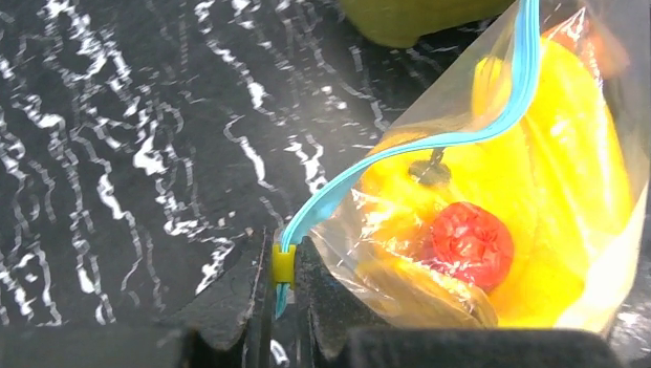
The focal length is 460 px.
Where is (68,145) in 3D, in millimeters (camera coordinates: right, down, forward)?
(-271, -41, 456)

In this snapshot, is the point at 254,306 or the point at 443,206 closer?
the point at 254,306

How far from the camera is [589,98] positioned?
0.703 feet

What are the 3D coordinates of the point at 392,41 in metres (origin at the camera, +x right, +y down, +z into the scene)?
(0.058, -0.125, 0.402)

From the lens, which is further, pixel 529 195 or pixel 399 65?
pixel 399 65

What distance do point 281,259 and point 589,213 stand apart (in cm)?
13.9

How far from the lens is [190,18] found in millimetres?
471

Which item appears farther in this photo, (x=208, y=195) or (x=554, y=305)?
(x=208, y=195)

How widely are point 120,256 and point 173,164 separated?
100 millimetres

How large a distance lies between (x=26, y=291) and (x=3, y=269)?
1.56 inches

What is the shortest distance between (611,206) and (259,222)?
10.55 inches

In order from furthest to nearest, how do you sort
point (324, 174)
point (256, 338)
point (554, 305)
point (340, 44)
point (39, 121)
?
point (39, 121) > point (340, 44) > point (324, 174) > point (554, 305) > point (256, 338)

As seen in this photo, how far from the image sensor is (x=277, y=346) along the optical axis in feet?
1.194

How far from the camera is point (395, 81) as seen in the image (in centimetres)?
40.8

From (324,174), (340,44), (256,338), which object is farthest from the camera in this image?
(340,44)

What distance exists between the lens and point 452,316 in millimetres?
168

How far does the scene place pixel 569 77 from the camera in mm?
217

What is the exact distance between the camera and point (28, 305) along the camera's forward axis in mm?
414

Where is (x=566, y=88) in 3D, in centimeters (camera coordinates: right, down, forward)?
(11.0, -4.4, 21.5)

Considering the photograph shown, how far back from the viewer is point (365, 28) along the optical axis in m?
0.395

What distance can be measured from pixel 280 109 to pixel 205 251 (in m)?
0.146

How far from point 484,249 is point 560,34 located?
4.45 inches

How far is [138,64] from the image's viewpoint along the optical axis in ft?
1.533
